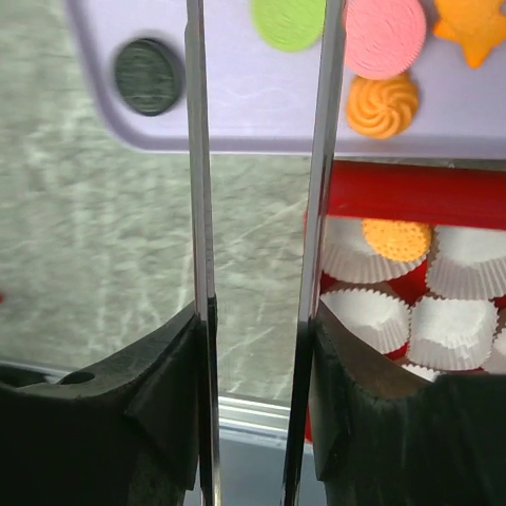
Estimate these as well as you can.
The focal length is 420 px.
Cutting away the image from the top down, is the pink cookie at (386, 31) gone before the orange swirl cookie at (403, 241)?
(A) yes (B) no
(A) yes
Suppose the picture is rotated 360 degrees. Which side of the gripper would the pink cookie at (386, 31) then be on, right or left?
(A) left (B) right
(B) right
